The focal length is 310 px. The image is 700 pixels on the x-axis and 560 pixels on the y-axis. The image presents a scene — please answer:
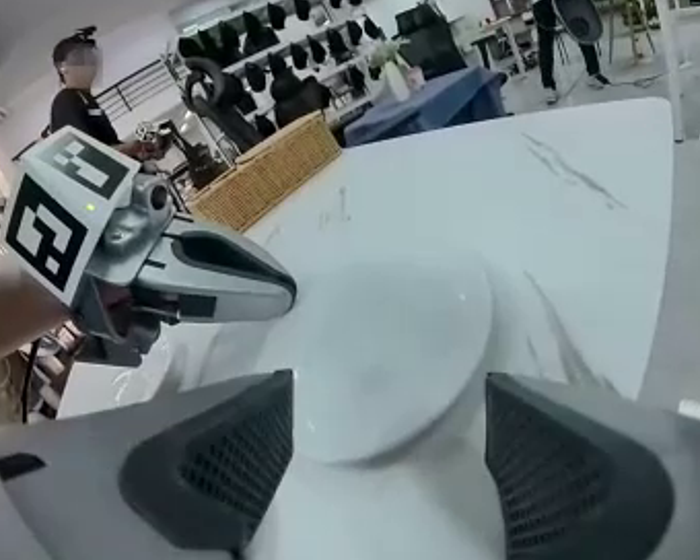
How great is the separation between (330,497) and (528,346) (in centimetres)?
11.5

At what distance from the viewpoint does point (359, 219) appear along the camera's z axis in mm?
330

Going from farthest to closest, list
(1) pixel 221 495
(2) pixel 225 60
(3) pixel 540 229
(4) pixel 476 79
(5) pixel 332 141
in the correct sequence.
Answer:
(2) pixel 225 60, (4) pixel 476 79, (5) pixel 332 141, (3) pixel 540 229, (1) pixel 221 495

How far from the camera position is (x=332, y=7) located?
7.968 ft

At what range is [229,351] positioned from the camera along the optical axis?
26.9 cm

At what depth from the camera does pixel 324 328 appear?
226 millimetres

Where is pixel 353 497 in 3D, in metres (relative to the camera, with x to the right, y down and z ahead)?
(-0.001, 0.097, 0.129)

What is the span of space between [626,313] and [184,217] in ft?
0.978

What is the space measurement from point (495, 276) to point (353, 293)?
0.107 metres

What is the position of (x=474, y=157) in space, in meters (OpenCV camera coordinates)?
(0.133, -0.129, 0.296)

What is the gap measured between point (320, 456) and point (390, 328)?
82mm

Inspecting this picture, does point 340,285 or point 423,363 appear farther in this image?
point 340,285

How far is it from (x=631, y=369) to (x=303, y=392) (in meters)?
0.171

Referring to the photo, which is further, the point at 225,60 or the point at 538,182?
the point at 225,60

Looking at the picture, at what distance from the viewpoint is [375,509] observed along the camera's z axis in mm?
120

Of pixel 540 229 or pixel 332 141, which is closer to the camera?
pixel 540 229

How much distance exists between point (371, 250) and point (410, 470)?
0.592ft

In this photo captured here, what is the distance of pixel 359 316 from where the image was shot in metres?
0.216

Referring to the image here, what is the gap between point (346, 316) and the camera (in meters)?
0.224

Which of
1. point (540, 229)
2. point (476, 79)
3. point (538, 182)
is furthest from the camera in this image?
point (476, 79)

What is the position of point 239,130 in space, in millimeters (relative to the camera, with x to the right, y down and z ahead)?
(-309, -394, 767)

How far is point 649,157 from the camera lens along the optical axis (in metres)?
0.155

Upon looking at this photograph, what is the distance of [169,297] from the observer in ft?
0.630
